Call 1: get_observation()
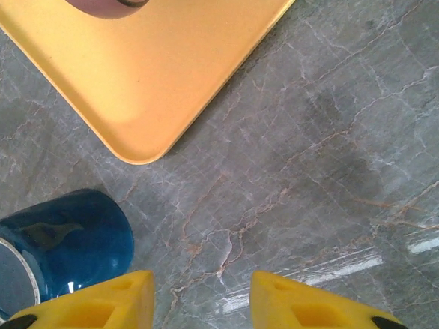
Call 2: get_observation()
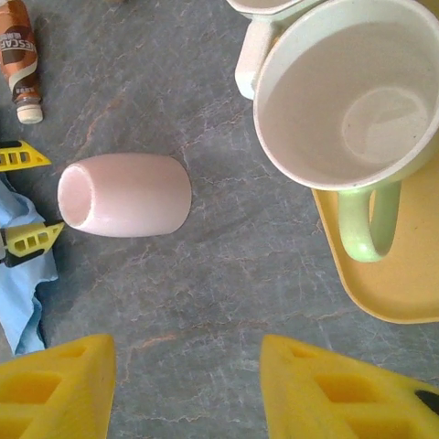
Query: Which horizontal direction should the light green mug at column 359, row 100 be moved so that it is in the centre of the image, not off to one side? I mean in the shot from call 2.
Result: Left
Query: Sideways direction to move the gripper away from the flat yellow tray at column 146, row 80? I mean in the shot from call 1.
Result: Right
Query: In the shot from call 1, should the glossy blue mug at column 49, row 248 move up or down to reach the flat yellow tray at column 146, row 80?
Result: Up
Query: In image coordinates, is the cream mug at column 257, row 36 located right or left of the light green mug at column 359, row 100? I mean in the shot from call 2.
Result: Left
